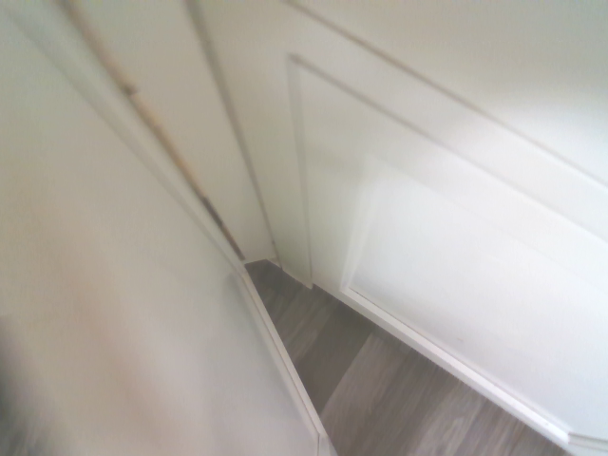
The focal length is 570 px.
**Question:** Please tell me the depth of pixel column 358, row 372 as seen from the camera.
**Answer:** 87 cm

**Question:** What's the 3D distance pixel column 302, row 398 to pixel column 282, row 60?
**Answer:** 55 cm

**Question:** Find the distance between pixel column 302, row 398 and the camera.
**Answer:** 74 cm

**Question:** distance from pixel column 358, row 372 to pixel column 77, row 21?
**Answer:** 70 cm

**Question:** Say the depth of pixel column 234, row 24.
**Answer:** 28 cm

**Question:** Measure pixel column 339, row 71 to pixel column 234, row 24, straight line.
**Answer:** 6 cm

**Question:** i need the depth for pixel column 554, row 173
**Answer:** 23 cm

**Question:** Are the camera and pixel column 77, row 21 separated by more than 70 cm? (yes/no)
**Answer:** No

